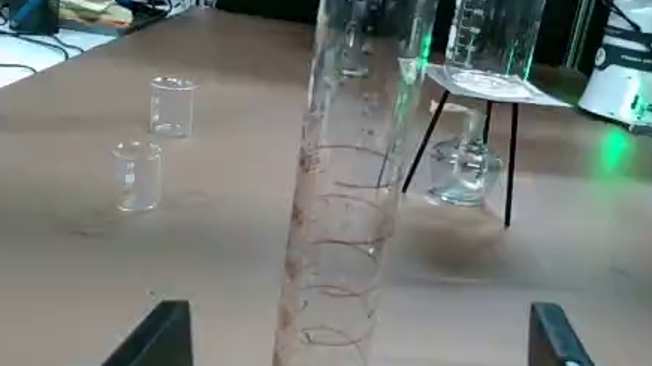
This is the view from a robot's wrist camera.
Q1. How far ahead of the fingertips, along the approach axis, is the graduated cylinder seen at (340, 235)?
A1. 1.2 centimeters in the pointing direction.

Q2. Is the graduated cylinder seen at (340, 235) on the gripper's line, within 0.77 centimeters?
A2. no

